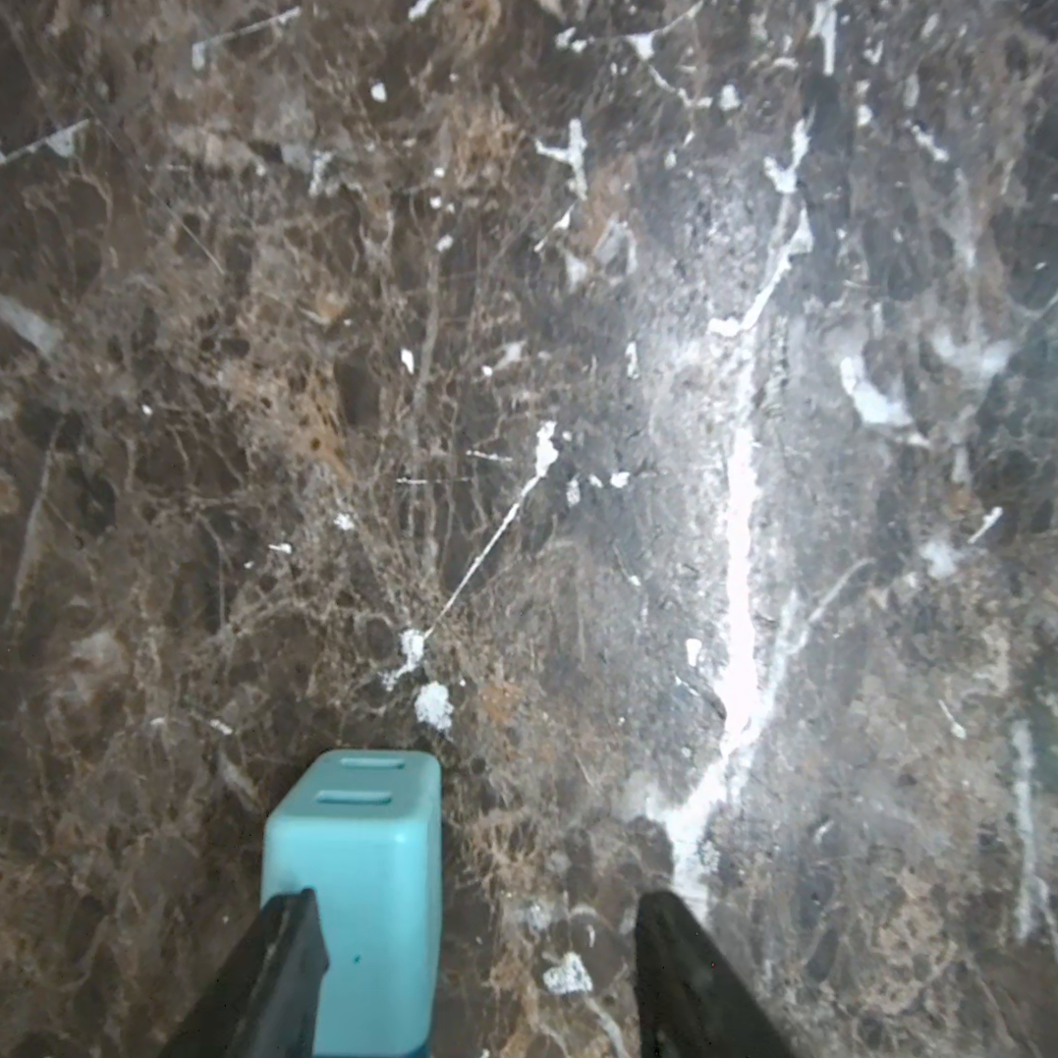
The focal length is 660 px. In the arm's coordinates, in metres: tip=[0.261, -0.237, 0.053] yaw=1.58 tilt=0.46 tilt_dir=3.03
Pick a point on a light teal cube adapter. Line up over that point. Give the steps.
Light teal cube adapter: pixel (355, 830)
Where the gripper would land: (462, 794)
Gap right in the picture ~ -0.018 m
Gap up in the picture ~ 0.012 m, after correcting for the viewing angle (in raw pixels, the point is below the landing spot)
Picture right, in the arm's axes = (cos(yaw), sin(yaw)) = (cos(1.58), sin(1.58)) = (-0.009, 1.000)
Picture up, in the arm's axes = (-sin(yaw), cos(yaw)) = (-1.000, -0.009)
Move = gap right * picture right + gap up * picture up = -0.018 * (-0.009, 1.000) + 0.012 * (-1.000, -0.009) = (-0.012, -0.018) m
Target = tip + move = (0.261, -0.237) + (-0.012, -0.018) = (0.249, -0.255) m
Length of the move = sqrt((-0.012)**2 + (-0.018)**2) = 0.022 m
Lined up already (within 0.02 m)? 0.022 >= 0.02, so no
